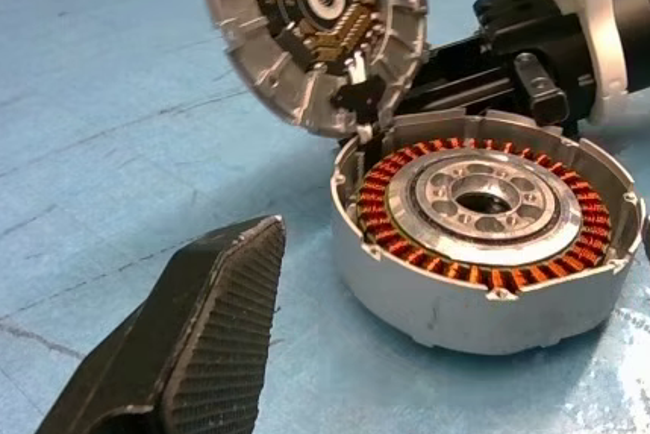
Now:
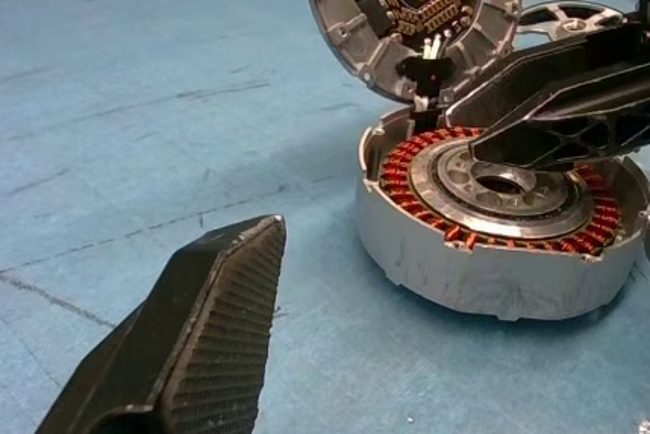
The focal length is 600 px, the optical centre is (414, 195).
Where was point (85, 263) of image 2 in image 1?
[80, 304]
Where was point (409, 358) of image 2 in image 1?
[407, 374]
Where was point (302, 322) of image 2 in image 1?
[298, 346]
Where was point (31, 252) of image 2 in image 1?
[25, 298]
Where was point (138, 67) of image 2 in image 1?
[118, 84]
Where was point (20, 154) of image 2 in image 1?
[7, 192]
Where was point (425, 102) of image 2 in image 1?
moved
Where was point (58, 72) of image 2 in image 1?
[38, 98]
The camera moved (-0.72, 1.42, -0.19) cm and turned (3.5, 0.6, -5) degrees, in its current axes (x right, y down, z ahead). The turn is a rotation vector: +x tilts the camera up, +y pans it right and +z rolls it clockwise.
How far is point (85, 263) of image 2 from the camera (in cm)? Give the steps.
In image 1: (80, 304)
Lens distortion: small
Corrected for the turn = (80, 304) rotated by (-3.5, -0.6, 5) degrees = (58, 313)
Shift in y = 313 - 263 = 50 px
Pixels from centre = 313 - 195 = 118 px
Depth = (focal length * move down - pixels from centre * move ahead) / shift = (600 * 1.42 - 118 * (-0.19)) / 50 = (852 - (-22.42)) / 50 = 874.42 / 50 = 17.5 cm
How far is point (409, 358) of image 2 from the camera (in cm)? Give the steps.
In image 1: (407, 374)
Lens distortion: small
Corrected for the turn = (407, 374) rotated by (-3.5, -0.6, 5) degrees = (383, 413)
Shift in y = 413 - 358 = 55 px
Pixels from centre = 413 - 195 = 218 px
Depth = (focal length * move down - pixels from centre * move ahead) / shift = (600 * 1.42 - 218 * (-0.19)) / 55 = (852 - (-41.42)) / 55 = 893.42 / 55 = 16.2 cm
